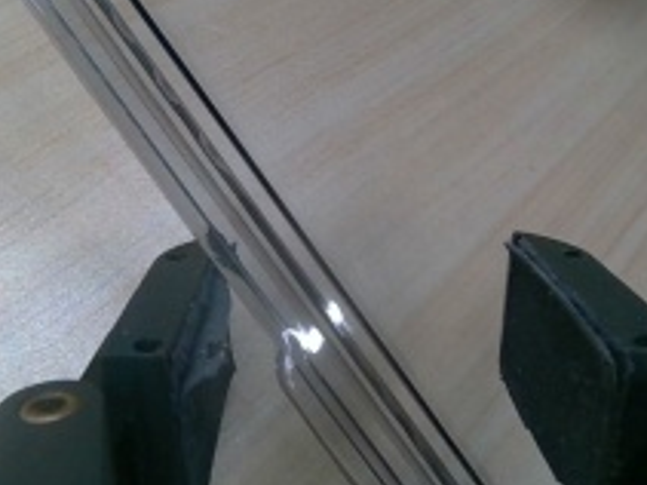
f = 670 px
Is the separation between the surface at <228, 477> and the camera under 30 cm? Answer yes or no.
Yes

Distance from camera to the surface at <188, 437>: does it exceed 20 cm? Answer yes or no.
No

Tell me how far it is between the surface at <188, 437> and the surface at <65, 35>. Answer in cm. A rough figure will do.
8 cm

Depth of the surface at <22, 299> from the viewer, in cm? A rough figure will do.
11 cm

